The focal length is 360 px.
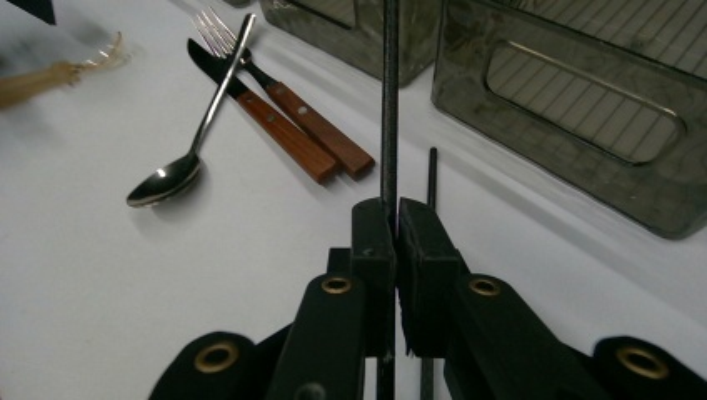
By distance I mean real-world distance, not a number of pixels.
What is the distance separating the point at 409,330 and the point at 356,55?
213 mm

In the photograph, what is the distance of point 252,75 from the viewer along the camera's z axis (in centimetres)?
26.3

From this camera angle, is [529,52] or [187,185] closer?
[529,52]

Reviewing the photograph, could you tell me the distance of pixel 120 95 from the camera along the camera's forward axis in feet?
0.90

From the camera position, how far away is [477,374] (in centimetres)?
5.7

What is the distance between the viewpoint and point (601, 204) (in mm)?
184

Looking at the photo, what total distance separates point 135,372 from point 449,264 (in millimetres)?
166

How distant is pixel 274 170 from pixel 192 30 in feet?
0.60

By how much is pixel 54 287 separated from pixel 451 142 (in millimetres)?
235

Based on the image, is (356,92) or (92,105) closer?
(356,92)

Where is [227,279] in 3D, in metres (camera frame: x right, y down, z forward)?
(-0.064, 0.041, 0.185)

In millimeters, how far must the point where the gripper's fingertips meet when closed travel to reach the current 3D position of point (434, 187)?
94

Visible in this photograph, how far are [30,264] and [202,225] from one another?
0.329 feet

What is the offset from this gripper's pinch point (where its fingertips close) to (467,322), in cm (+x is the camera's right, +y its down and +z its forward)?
(1.0, 1.4, -5.2)

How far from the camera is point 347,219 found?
19.5 cm

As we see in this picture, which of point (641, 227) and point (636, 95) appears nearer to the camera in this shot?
point (636, 95)

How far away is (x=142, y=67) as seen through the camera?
0.29m

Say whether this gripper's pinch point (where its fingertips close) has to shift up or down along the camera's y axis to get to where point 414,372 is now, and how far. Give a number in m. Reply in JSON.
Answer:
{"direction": "down", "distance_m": 0.066}

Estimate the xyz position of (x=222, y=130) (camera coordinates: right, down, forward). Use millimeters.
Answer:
(-87, -46, 241)

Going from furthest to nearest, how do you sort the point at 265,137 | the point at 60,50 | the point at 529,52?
1. the point at 60,50
2. the point at 265,137
3. the point at 529,52

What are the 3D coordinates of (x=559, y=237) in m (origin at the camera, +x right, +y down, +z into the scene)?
(0.101, 0.018, 0.177)

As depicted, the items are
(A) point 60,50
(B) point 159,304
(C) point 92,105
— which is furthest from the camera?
(A) point 60,50

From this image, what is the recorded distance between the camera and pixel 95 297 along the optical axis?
0.19 meters

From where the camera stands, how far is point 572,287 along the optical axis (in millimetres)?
163

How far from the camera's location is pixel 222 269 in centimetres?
18.8

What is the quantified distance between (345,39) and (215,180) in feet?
0.41

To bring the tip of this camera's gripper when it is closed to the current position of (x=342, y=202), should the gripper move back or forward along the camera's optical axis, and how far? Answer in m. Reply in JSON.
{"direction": "forward", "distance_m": 0.089}
